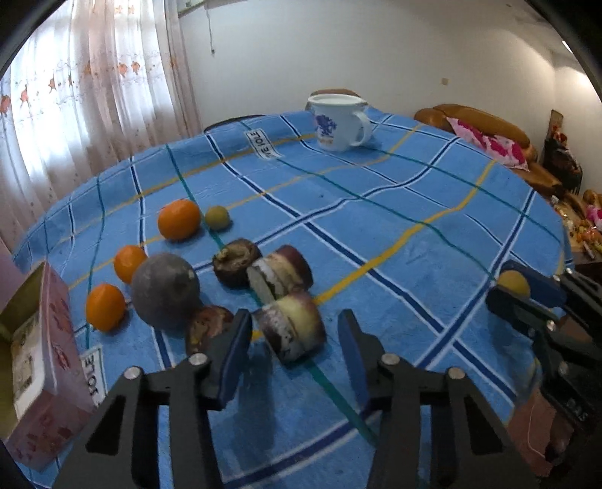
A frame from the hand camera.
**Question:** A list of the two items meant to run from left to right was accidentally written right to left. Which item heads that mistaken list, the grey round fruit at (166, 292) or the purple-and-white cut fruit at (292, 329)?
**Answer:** The purple-and-white cut fruit.

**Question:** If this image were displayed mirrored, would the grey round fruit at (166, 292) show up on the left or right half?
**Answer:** Right.

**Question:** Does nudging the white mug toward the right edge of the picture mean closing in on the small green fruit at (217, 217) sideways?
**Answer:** No.

